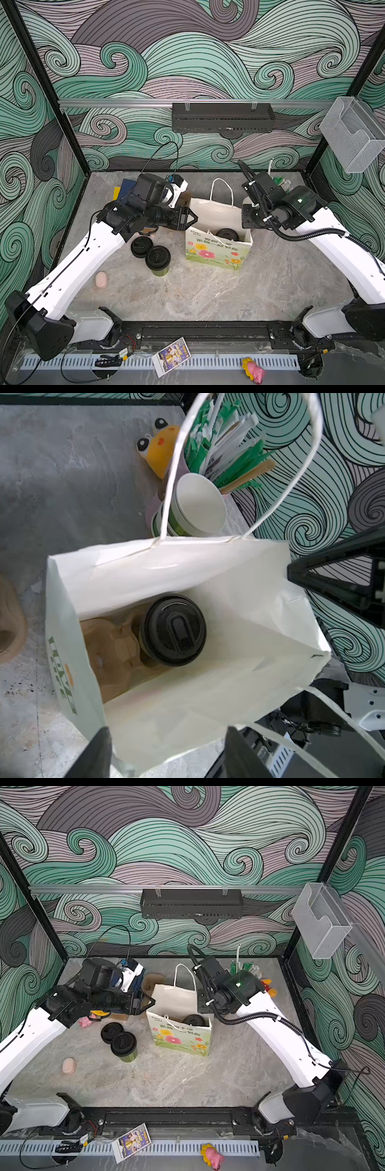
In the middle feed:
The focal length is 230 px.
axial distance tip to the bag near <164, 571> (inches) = 6.2
